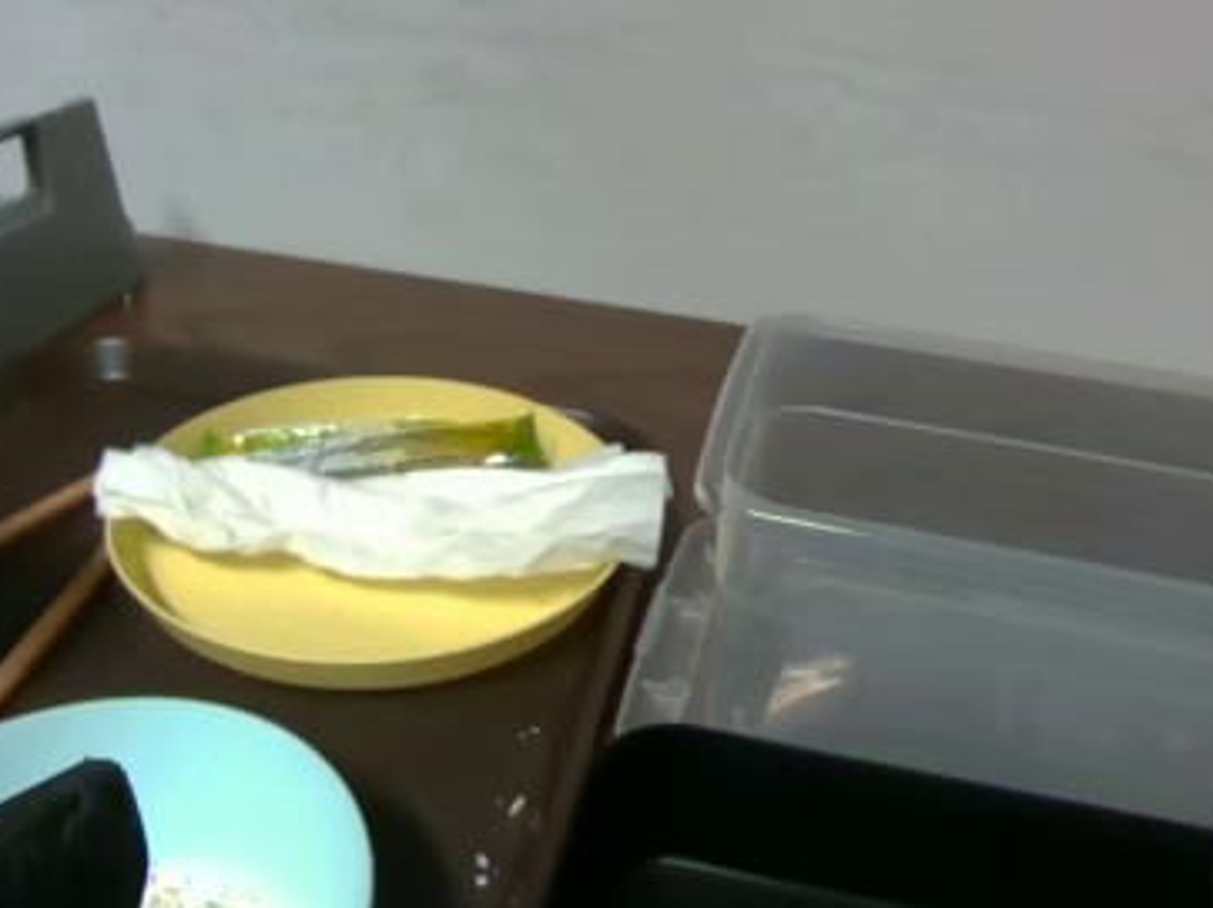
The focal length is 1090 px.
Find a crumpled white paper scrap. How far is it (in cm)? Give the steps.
Position in the image: (390, 510)
Opposite edges: (102, 513), (661, 517)
Size in pixels = √((661 − 102)² + (517 − 513)²) = 559 px
Physical size ≈ 18.9 cm
Depth = focal length × physical size / size in pixels = 1090 × 18.9 / 559 = 36.9 cm
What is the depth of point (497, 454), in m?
0.432
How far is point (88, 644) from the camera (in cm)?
34.1
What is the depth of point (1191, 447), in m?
0.369
